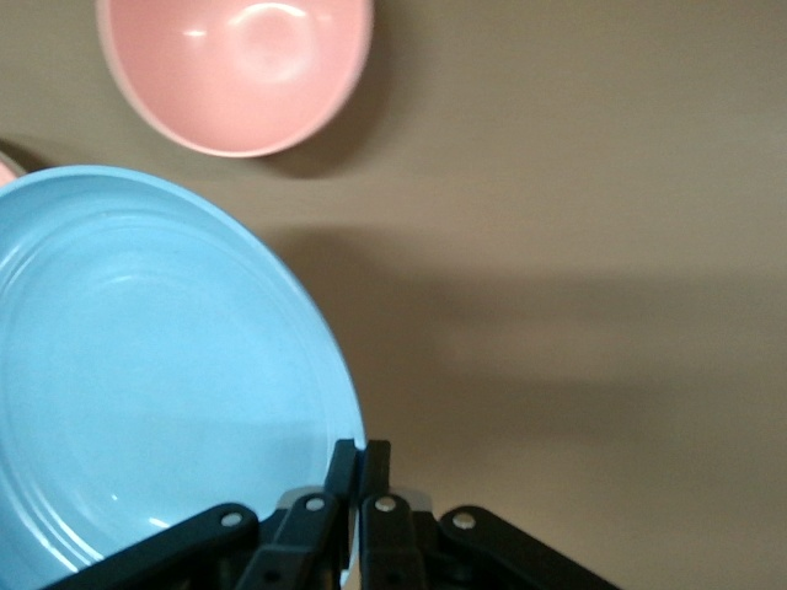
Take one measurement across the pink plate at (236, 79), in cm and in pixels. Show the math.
Real span ≈ 12.4 cm
Edges: (116, 78), (357, 78)
Span in pixels = 357 - 116 = 241 px
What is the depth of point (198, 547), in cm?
10.0
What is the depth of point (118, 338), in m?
0.181
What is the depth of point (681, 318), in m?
0.292
